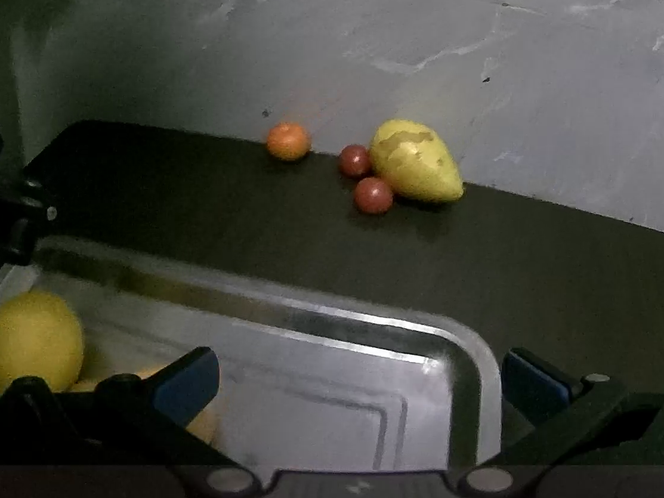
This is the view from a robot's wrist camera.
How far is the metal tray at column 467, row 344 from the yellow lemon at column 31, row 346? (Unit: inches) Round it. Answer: 8
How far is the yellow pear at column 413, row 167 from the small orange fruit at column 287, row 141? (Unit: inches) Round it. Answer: 4
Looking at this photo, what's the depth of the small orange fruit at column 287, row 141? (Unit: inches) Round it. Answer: 12
